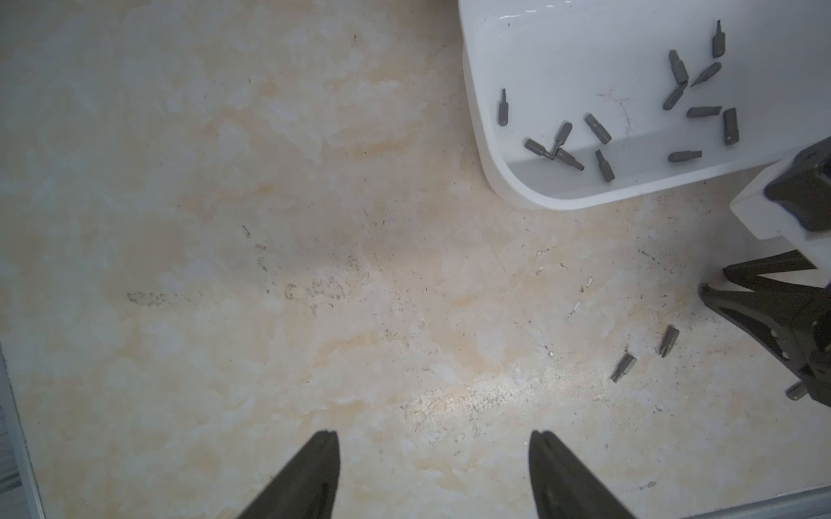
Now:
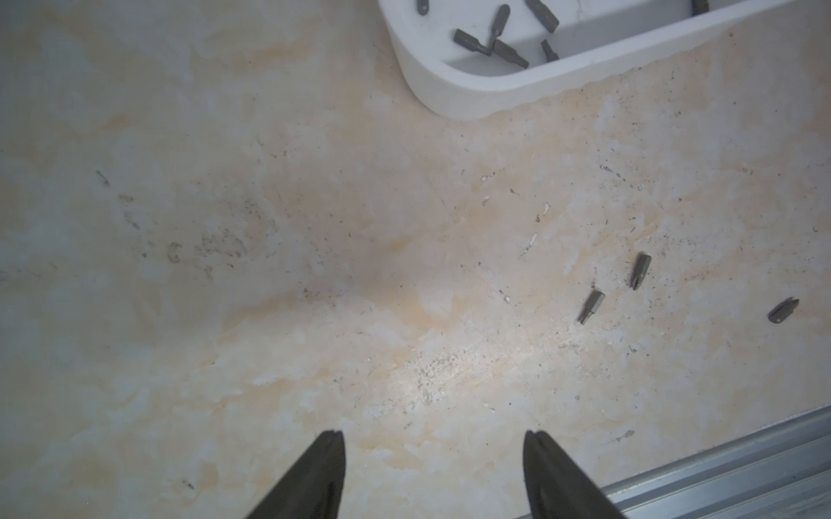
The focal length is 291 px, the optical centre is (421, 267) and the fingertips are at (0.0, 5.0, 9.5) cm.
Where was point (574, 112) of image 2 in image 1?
[618, 205]
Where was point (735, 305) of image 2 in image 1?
[755, 380]
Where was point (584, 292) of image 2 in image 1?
[617, 354]
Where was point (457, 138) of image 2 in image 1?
[520, 220]
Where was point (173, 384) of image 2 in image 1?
[274, 395]
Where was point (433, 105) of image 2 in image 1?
[507, 198]
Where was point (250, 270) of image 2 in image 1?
[346, 310]
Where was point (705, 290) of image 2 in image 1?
[727, 364]
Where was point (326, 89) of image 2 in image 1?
[420, 175]
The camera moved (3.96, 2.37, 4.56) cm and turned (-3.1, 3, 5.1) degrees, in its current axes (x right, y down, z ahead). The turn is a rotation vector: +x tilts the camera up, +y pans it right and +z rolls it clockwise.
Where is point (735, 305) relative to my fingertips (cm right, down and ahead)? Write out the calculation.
In image 1: (755, 380)
Lens distortion: small, but non-square pixels can throw off triangulation
Depth by eye: about 21.7 cm
Right of the camera: about 23.6 cm
Down from the camera: about 2.6 cm
From the fingertips = (right, down, depth) - fingertips = (23.6, 2.6, 21.7) - (0.0, 5.0, 9.5) = (23.6, -2.4, 12.2) cm
Between the fingers? no
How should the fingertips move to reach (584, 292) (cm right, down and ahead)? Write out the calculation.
In image 1: (617, 354)
Lens distortion: small, but non-square pixels can throw off triangulation
Depth by eye: about 20.6 cm
Right of the camera: about 11.5 cm
Down from the camera: about 1.6 cm
From the fingertips = (right, down, depth) - fingertips = (11.5, 1.6, 20.6) - (0.0, 5.0, 9.5) = (11.5, -3.4, 11.1) cm
Between the fingers? no
